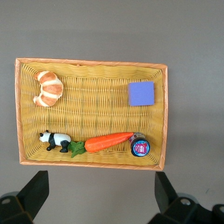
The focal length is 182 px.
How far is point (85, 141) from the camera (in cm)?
53.9
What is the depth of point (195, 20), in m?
0.514
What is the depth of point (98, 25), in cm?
51.2
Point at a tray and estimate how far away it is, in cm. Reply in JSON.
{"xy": [98, 107], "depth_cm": 53.2}
